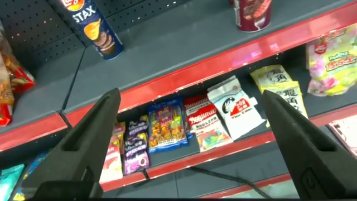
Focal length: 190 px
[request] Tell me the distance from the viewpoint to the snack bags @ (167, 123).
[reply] 77.6 centimeters
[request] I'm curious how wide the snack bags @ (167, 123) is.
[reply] 16.0 centimeters
